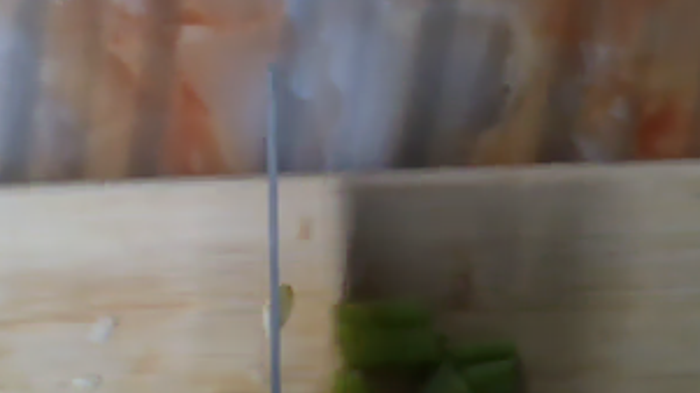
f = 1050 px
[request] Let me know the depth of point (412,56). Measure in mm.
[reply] 304 mm
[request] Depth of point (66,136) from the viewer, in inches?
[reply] 12.2 in
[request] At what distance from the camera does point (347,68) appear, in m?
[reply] 0.305 m
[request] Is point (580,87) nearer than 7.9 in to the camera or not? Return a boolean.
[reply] false
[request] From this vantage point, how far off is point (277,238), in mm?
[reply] 285 mm
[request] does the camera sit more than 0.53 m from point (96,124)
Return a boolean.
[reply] false
